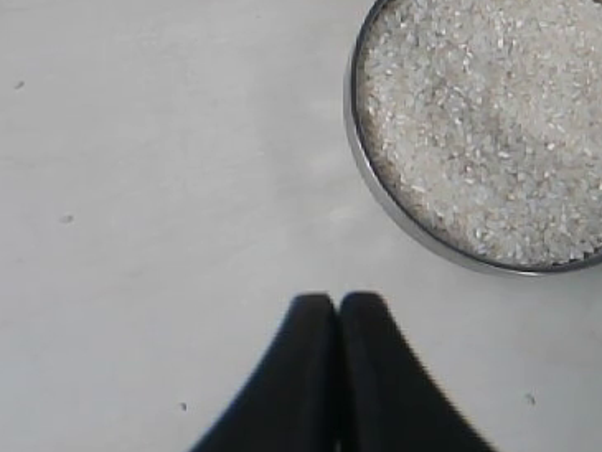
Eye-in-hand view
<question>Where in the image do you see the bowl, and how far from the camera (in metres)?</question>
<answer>(355,111), 0.300 m</answer>
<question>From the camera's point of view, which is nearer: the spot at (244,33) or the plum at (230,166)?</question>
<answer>Not in the image</answer>
